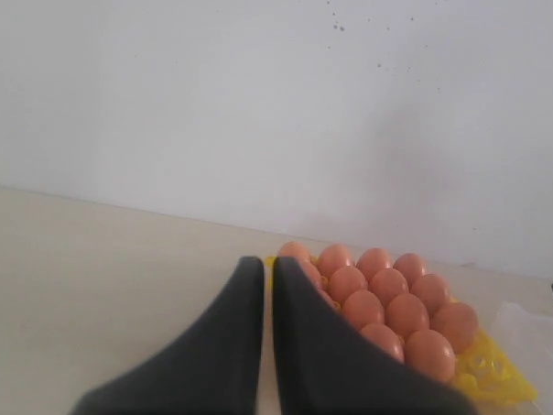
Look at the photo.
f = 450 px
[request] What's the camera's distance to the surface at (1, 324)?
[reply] 42.3 centimetres
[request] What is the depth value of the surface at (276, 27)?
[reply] 58.6 centimetres
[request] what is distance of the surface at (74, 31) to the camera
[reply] 59.7 centimetres
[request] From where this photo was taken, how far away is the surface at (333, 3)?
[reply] 57.0 centimetres
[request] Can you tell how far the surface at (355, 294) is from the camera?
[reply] 43.3 centimetres
